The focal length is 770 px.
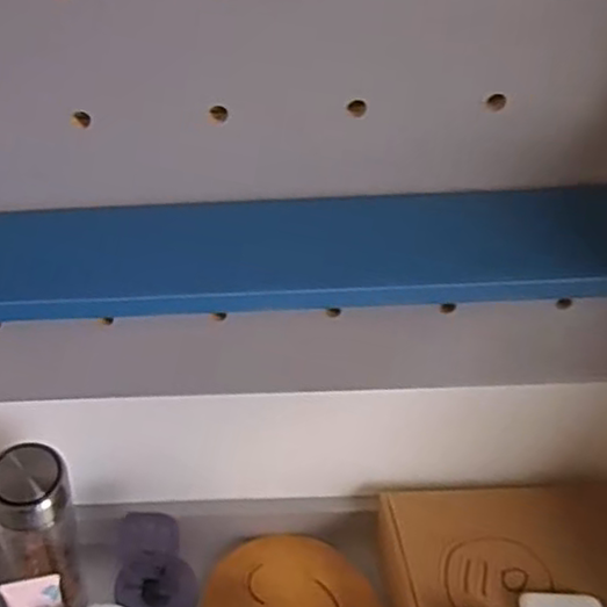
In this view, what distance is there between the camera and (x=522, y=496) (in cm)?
88.5

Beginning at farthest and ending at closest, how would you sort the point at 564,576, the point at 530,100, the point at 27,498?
the point at 564,576 > the point at 27,498 > the point at 530,100

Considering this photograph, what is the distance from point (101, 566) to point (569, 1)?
72.3 centimetres

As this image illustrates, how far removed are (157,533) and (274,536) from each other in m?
0.150

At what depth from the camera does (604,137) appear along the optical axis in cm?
61.8

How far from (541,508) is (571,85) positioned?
0.469 metres

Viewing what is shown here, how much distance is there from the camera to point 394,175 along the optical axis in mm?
629

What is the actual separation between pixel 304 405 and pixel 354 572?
0.190m

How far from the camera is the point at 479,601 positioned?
814 millimetres

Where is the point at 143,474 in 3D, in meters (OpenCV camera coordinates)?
(-0.190, 0.194, 0.898)

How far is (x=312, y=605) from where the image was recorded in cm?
89.5

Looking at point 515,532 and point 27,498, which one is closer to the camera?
point 27,498

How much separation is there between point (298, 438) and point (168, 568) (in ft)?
0.658

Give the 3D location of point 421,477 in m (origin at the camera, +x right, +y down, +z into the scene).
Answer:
(0.119, 0.183, 0.901)

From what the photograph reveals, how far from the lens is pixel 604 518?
0.873 metres

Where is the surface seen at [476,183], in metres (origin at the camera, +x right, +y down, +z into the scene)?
(0.132, -0.098, 0.640)

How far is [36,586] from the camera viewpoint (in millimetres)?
720

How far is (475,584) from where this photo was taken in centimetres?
82.6

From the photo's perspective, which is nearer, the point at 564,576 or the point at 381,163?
the point at 381,163

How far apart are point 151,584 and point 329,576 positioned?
19.7 centimetres

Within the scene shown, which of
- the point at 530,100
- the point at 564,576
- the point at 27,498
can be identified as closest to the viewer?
the point at 530,100

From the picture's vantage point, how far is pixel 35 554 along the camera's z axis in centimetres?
81.8
